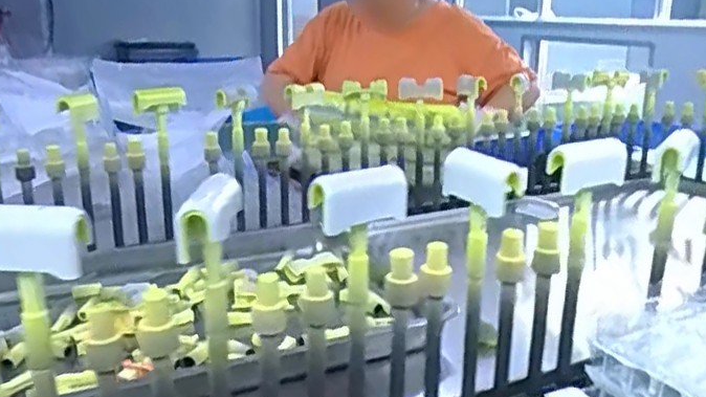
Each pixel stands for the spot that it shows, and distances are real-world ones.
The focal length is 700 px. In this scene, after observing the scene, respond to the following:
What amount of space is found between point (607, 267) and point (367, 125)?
560 millimetres

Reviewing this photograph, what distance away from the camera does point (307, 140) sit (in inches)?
46.40

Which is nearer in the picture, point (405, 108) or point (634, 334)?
point (634, 334)

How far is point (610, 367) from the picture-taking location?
664 millimetres

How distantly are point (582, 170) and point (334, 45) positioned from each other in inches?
49.38

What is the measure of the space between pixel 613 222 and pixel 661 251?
2.318 ft

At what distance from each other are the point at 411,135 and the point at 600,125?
46.9 cm

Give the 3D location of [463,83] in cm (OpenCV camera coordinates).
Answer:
(20.4, -21.3, 129.0)

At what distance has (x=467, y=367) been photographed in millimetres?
618

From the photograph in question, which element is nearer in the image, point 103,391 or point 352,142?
point 103,391

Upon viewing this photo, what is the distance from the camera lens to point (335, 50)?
1.786m

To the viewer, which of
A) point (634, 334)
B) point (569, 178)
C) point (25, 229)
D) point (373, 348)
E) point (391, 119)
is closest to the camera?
point (25, 229)

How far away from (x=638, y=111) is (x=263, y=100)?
34.59 inches

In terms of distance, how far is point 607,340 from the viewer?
663 millimetres

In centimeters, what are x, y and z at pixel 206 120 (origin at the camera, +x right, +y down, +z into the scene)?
(-31.7, -16.8, 152.0)

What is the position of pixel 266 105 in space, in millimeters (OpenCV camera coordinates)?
(-218, -235, 1766)

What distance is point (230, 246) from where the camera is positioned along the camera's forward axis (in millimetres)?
1014

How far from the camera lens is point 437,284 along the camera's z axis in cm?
57.6

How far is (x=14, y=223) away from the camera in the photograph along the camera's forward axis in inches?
15.62

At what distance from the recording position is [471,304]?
0.620 meters

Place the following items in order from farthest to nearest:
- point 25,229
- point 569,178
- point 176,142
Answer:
point 176,142 > point 569,178 > point 25,229

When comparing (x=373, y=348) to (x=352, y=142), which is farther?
(x=352, y=142)

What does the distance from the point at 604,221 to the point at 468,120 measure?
0.342 metres
